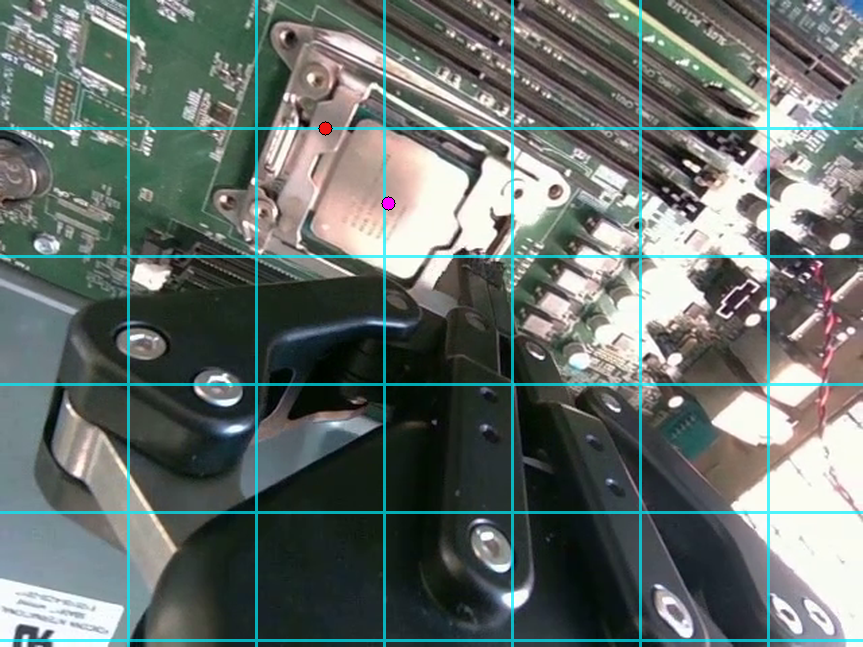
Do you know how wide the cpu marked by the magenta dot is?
About 4 centimetres, judging by the image.
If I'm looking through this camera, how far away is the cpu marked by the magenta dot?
Roughly 17 centimetres from the viewpoint.
